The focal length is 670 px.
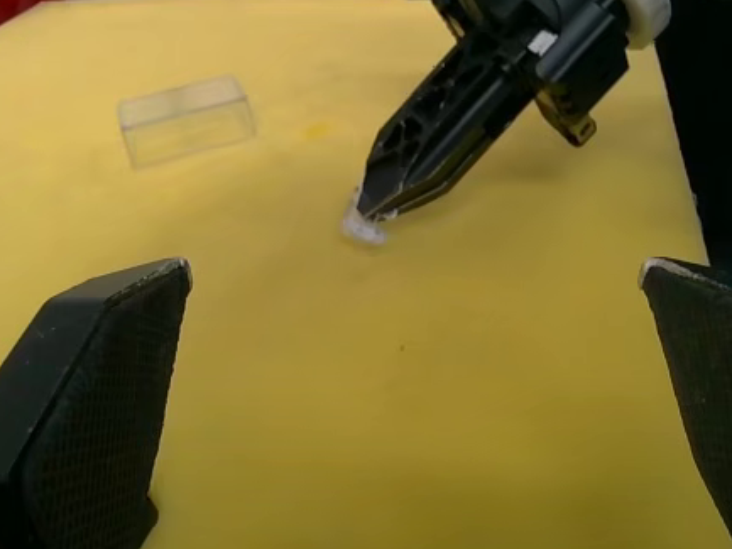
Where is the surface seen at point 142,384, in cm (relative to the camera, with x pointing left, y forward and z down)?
(2.7, 8.1, 1.3)

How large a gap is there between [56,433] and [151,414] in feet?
0.08

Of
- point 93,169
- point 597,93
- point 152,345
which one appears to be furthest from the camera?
point 93,169

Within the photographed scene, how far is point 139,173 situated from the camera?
32.0 cm

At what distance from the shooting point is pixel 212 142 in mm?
337

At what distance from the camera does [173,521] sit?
0.546 ft

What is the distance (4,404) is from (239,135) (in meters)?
0.29

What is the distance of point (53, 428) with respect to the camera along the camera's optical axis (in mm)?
61

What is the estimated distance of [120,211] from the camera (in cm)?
29.2

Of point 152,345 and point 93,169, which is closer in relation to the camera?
point 152,345

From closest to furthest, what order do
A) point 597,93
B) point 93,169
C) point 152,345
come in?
point 152,345 → point 597,93 → point 93,169

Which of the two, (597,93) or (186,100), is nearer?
(597,93)

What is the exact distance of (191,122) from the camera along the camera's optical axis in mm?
337

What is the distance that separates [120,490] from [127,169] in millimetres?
275

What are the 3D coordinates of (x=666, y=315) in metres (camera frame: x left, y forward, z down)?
(-0.043, 0.096, 0.006)

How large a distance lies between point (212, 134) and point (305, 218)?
10.8 cm

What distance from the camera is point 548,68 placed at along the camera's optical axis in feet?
0.71

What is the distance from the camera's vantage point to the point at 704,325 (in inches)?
3.40

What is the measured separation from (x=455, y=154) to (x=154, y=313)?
166mm

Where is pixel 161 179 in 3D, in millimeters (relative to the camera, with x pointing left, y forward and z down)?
(96, 311, -44)

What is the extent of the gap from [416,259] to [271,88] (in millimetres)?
195

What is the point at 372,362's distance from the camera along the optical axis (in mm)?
203
